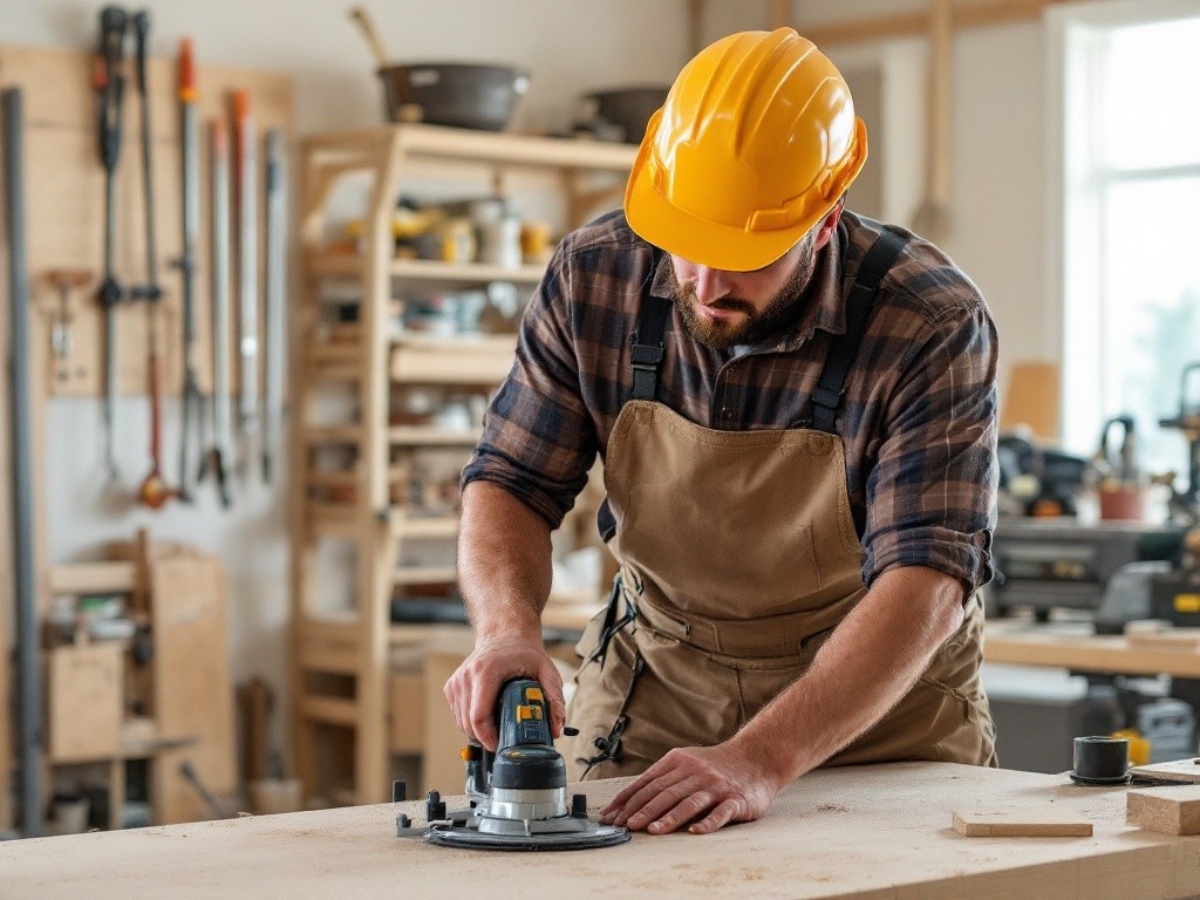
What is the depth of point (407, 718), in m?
5.434
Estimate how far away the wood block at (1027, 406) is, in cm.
554.3
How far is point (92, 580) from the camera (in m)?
5.215
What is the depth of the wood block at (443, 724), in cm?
459.8
